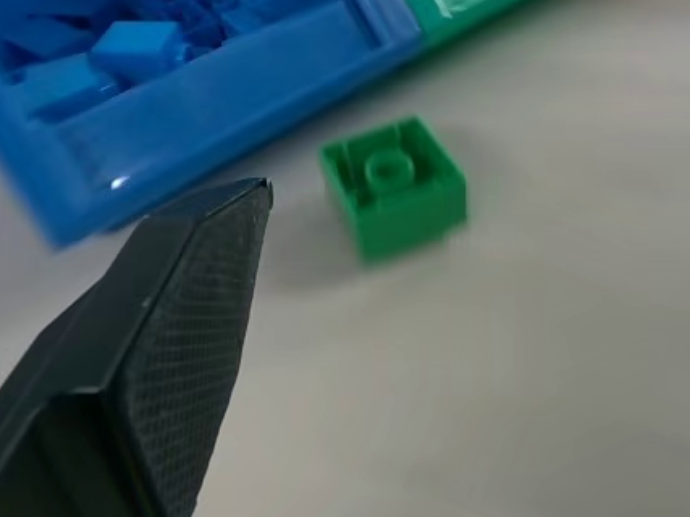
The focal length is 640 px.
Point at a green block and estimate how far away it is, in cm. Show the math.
Position in the image: (396, 186)
Edges: (339, 208), (452, 165)
Size in pixels = sqrt((452 - 339)^2 + (208 - 165)^2) = 121 px
True size: about 3.3 cm
Depth = focal length * true size / size in pixels = 640 * 3.3 / 121 = 17.5 cm
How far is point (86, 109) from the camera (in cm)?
18.3
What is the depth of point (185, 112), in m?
0.178
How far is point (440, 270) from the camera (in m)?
0.169
